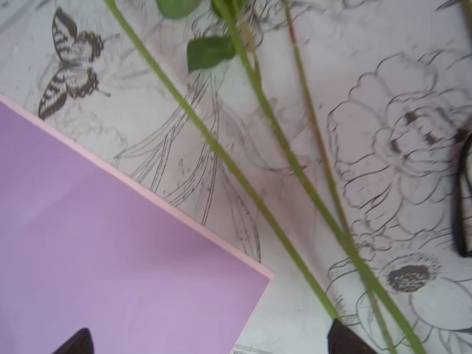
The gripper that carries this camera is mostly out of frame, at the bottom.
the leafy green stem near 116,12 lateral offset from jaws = Left 7 centimeters.
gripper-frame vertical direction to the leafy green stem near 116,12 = Up.
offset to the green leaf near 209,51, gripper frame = Right 0 centimeters, then up 10 centimeters, then forward 13 centimeters.
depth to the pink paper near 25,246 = 20 centimeters.
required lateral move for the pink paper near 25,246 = Left.
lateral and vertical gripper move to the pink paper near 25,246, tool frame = Left 15 centimeters, then down 3 centimeters.
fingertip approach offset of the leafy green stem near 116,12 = 18 centimeters.
